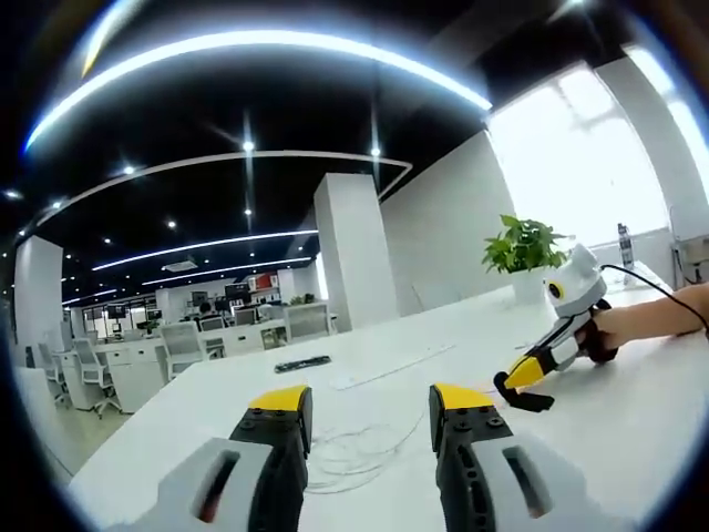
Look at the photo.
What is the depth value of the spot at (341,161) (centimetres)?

286.6cm

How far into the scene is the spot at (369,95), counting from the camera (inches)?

69.3in

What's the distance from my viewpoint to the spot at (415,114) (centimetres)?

205.4cm

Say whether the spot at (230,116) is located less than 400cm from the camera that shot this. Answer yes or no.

yes

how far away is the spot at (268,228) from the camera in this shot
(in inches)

168.3in

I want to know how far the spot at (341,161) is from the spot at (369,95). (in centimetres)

117.7cm

